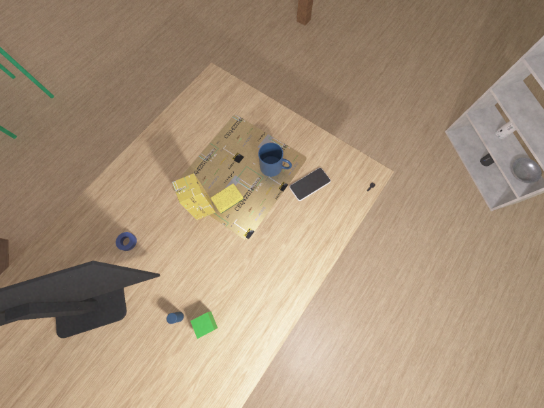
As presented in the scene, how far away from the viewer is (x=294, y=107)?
2001mm

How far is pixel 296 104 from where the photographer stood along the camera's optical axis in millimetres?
2010

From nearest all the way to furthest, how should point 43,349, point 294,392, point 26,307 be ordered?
point 26,307, point 43,349, point 294,392

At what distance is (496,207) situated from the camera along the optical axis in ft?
5.573

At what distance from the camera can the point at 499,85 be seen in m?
1.504

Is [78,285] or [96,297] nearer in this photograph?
[78,285]

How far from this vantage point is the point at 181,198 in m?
0.823

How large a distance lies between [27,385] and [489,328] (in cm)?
205.7

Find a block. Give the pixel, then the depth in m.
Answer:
(204,324), 0.848 m

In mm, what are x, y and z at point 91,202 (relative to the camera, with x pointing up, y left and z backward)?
(6, 665, -1034)

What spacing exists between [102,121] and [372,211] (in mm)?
1947

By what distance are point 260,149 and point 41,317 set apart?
783 millimetres

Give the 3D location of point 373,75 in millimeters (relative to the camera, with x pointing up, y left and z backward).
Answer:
(958, -755, -2085)

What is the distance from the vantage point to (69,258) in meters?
0.970

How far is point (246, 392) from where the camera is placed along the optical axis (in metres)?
0.840

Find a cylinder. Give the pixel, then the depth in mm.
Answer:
(175, 317), 840 mm

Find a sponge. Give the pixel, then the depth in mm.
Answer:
(226, 198), 1001 mm

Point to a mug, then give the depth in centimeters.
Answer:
(272, 156), 107.9 centimeters

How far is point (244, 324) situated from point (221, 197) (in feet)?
1.419

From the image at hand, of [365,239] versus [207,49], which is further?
[207,49]

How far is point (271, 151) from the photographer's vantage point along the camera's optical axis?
104.2 cm
